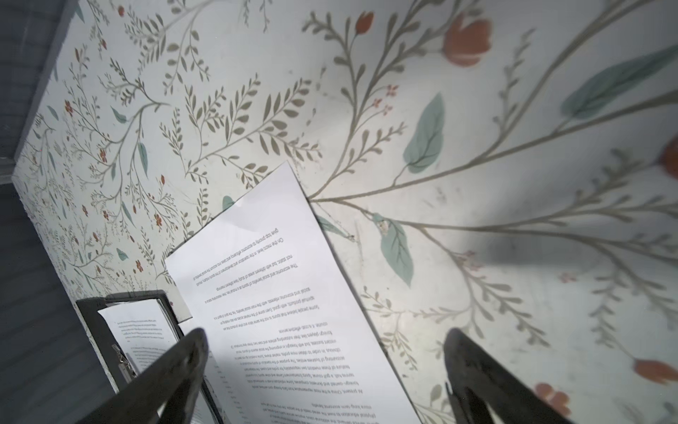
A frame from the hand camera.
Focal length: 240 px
1. how far is it the files at <279, 293> to the folder at <97, 337>
Roughly is fine.
roughly 65 cm
2. how far is it the surface at <270, 387> to the surface at <493, 325>
Roughly is fine.
roughly 21 cm
3. how far is it the surface at <391, 231> to the surface at <184, 17>
Roughly is fine.
roughly 18 cm
4. how far is it the surface at <137, 260> to the surface at <171, 117>
Roughly is fine.
roughly 21 cm
